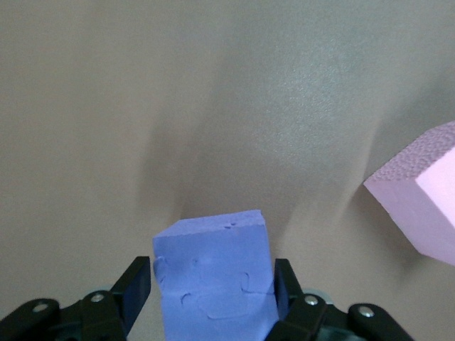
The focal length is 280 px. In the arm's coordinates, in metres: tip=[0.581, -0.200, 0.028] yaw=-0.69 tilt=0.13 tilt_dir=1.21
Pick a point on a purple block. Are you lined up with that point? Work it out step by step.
Purple block: pixel (213, 274)
Spot straight below the gripper: (212, 277)
Offset right in the picture: about 0.005 m
Offset up in the picture: about 0.010 m
Picture right, in the arm's axes = (cos(yaw), sin(yaw)) = (cos(-0.69), sin(-0.69)) = (0.771, -0.637)
Picture up, in the arm's axes = (-sin(yaw), cos(yaw)) = (0.637, 0.771)
Move = offset right * picture right + offset up * picture up = 0.005 * (0.771, -0.637) + 0.010 * (0.637, 0.771) = (0.010, 0.005) m
New position = tip + move = (0.581, -0.200) + (0.010, 0.005) = (0.591, -0.195) m
Length of the move = sqrt(0.010^2 + 0.005^2) = 0.011 m
Lined up (within 0.02 m)? 0.011 < 0.02, so yes
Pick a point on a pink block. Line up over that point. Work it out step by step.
Pink block: pixel (422, 205)
Spot straight below the gripper: (212, 277)
Offset right in the picture: about 0.114 m
Offset up in the picture: about 0.042 m
Picture right, in the arm's axes = (cos(yaw), sin(yaw)) = (cos(-0.69), sin(-0.69)) = (0.771, -0.637)
Picture up, in the arm's axes = (-sin(yaw), cos(yaw)) = (0.637, 0.771)
Move = offset right * picture right + offset up * picture up = 0.114 * (0.771, -0.637) + 0.042 * (0.637, 0.771) = (0.115, -0.040) m
New position = tip + move = (0.581, -0.200) + (0.115, -0.040) = (0.696, -0.240) m
Length of the move = sqrt(0.115^2 + (-0.040)^2) = 0.122 m
Lined up already (within 0.02 m)? 0.122 >= 0.02, so no
